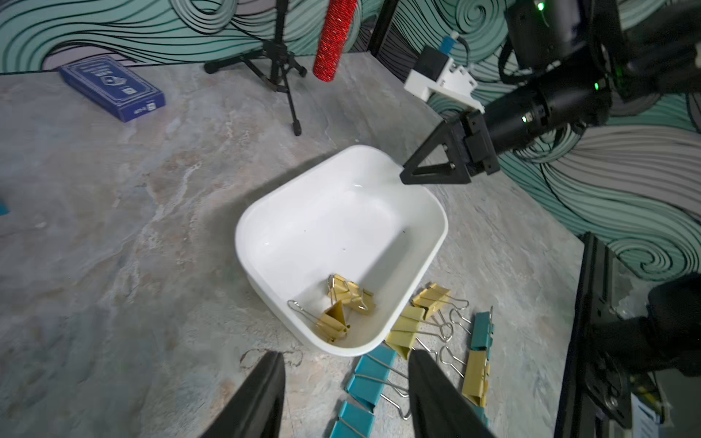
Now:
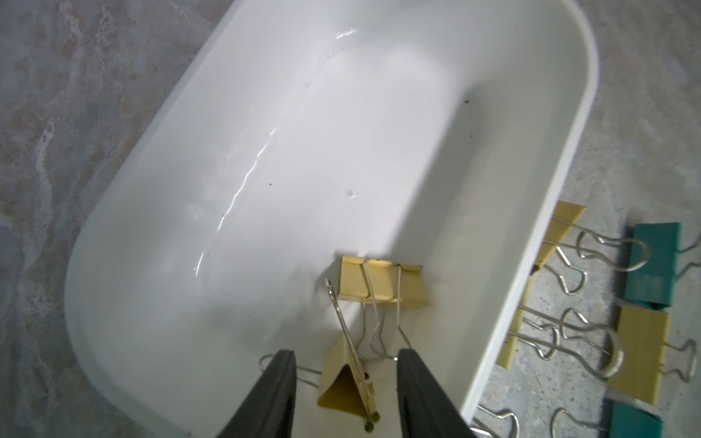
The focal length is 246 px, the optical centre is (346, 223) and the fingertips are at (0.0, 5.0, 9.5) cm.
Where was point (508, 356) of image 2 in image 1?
[409, 343]
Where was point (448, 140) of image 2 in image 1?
[393, 244]
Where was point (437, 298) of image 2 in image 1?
[377, 310]
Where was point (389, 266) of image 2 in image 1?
[358, 288]
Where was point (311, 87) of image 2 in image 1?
[334, 199]
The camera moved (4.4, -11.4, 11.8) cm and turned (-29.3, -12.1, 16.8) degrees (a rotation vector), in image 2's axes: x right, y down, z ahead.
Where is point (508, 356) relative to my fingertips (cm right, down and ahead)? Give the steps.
Match in image 1: (409, 343)
Lens distortion: small
With the camera's turn undone = (409, 343) rotated by (29.3, 12.1, -16.8) degrees = (475, 184)
Parallax in y = 184 - 356 = -172 px
Pixels from centre = 184 - 223 = -39 px
Depth = (focal length · move down - pixels from centre · move ahead) / parallax = (246 · (-11.4) - (-39) · 11.8) / (-172) = (-2804.4 - (-460.2)) / (-172) = -2344.2 / (-172) = 13.6 cm
Right of the camera ≈ 9.0 cm
Down from the camera ≈ 6.9 cm
From the fingertips = (right, down, depth) - fingertips = (9.0, 6.9, 13.6) - (0.0, 5.0, 9.5) = (9.0, 1.9, 4.1) cm
Would the fingertips close on that exact spot? no
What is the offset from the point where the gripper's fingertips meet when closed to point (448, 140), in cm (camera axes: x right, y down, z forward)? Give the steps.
Match in image 1: (393, 244)
Lens distortion: small, but non-square pixels can throw off triangulation
Depth ≈ 17.2 cm
Right of the camera ≈ 7.2 cm
Down from the camera ≈ -5.4 cm
From the fingertips = (right, down, depth) - fingertips = (7.2, -5.4, 17.2) - (0.0, 5.0, 9.5) = (7.2, -10.4, 7.7) cm
Would the fingertips close on that exact spot? no
